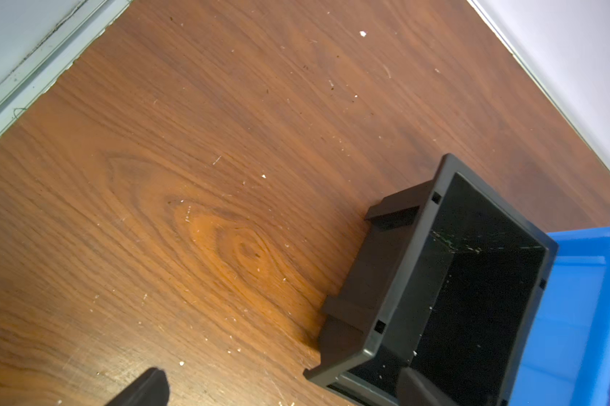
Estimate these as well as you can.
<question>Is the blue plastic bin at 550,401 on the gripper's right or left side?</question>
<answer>right</answer>
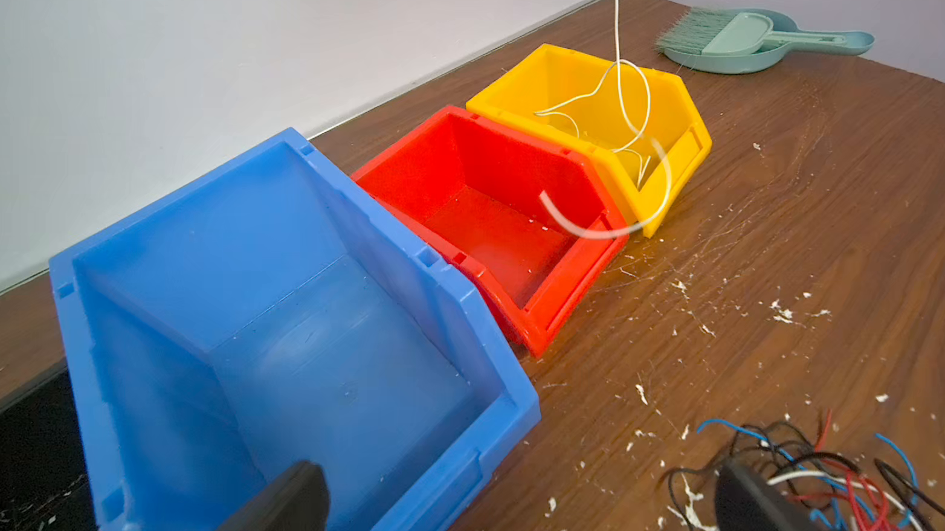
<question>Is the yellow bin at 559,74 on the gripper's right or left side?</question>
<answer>right</answer>
